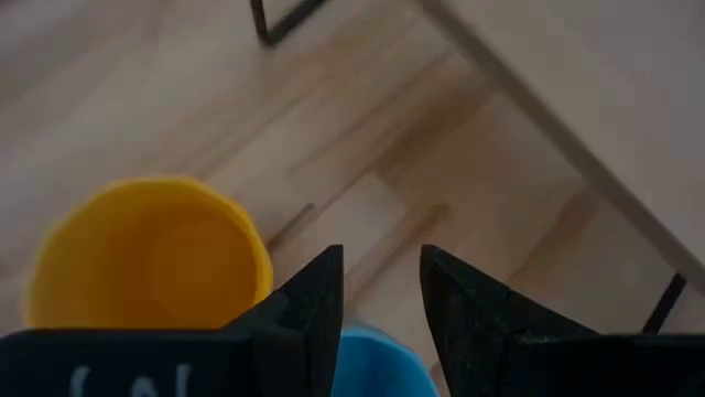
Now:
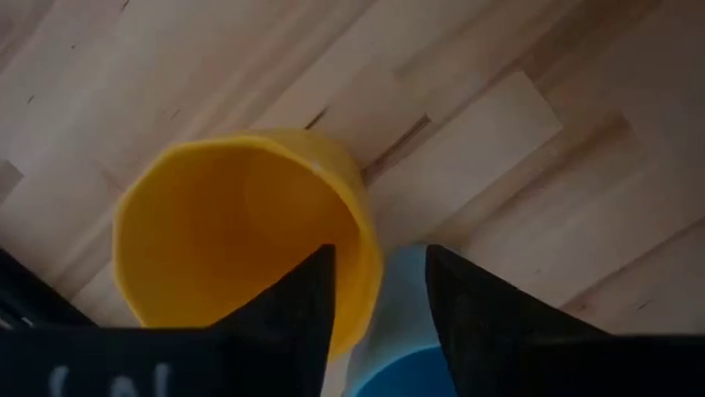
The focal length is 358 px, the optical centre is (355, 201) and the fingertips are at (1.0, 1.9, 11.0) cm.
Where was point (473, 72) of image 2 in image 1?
[343, 170]
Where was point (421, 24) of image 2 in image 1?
[307, 137]
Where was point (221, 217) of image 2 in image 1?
[130, 279]
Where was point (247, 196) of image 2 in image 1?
[154, 269]
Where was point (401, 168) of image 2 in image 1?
[292, 244]
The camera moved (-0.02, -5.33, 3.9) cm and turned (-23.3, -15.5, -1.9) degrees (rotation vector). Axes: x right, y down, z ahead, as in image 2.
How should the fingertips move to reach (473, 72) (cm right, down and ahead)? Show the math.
In image 1: (343, 170)
Lens distortion: small
With the camera's turn undone = (343, 170) rotated by (23.3, 15.5, 1.9) degrees = (452, 5)
Disparity in y = 5 - 72 = -67 px
Pixels from centre = 5 - 201 = -196 px
Depth = (focal length · move down - pixels from centre · move ahead) / disparity = (358 · (-5.33) - (-196) · 3.9) / (-67) = (-1908.14 - (-764.4)) / (-67) = -1143.74 / (-67) = 17.1 cm
Right of the camera = (x - centre x) · depth / focal length = (473 - 355) · 17.1 / 358 = 5.6 cm
Down from the camera = (y - centre y) · depth / focal length = (72 - 201) · 17.1 / 358 = -6.2 cm
Offset = (right, down, depth) - fingertips = (5.6, -6.2, 17.1) - (1.0, 1.9, 11.0) = (4.6, -8.1, 6.1) cm
Between the fingers? no
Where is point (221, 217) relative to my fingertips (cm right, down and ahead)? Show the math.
In image 1: (130, 279)
Lens distortion: small
With the camera's turn undone = (130, 279) rotated by (23.3, 15.5, 1.9) degrees = (249, 125)
Disparity in y = 125 - 217 = -92 px
Pixels from centre = 125 - 201 = -76 px
Depth = (focal length · move down - pixels from centre · move ahead) / disparity = (358 · (-5.33) - (-76) · 3.9) / (-92) = (-1908.14 - (-296.4)) / (-92) = -1611.74 / (-92) = 17.5 cm
Right of the camera = (x - centre x) · depth / focal length = (221 - 355) · 17.5 / 358 = -6.6 cm
Down from the camera = (y - centre y) · depth / focal length = (217 - 201) · 17.5 / 358 = 0.8 cm
Offset = (right, down, depth) - fingertips = (-6.6, 0.8, 17.5) - (1.0, 1.9, 11.0) = (-7.6, -1.1, 6.5) cm
Between the fingers? no
